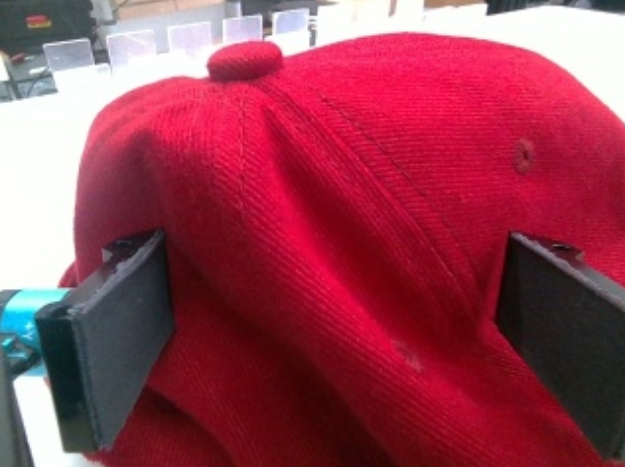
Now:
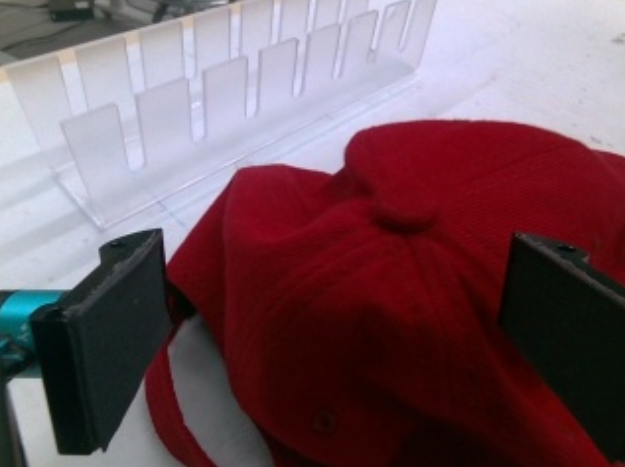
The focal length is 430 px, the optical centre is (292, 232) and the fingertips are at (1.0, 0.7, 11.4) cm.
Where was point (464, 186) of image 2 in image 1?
[337, 61]
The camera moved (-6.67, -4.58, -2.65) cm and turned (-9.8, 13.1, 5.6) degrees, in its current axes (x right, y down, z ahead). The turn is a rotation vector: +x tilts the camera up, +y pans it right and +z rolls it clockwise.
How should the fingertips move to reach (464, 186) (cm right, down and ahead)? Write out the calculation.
In image 1: (337, 61)
Lens distortion: small
With the camera's turn undone = (337, 61) rotated by (9.8, -13.1, -5.6) degrees = (215, -32)
Shift in x = 215 - 464 = -249 px
Pixels from centre = 215 - 292 = -77 px
Depth = (focal length * move right - pixels from centre * move ahead) / shift = (430 * (-6.67) - (-77) * (-2.65)) / (-249) = (-2868.1 - 204.05) / (-249) = -3072.15 / (-249) = 12.3 cm
Right of the camera = (x - centre x) * depth / focal length = (464 - 292) * 12.3 / 430 = 4.9 cm
Down from the camera = (y - centre y) * depth / focal length = (186 - 232) * 12.3 / 430 = -1.3 cm
Offset = (right, down, depth) - fingertips = (4.9, -1.3, 12.3) - (1.0, 0.7, 11.4) = (3.9, -2.0, 0.9) cm
Would the fingertips close on that exact spot? no
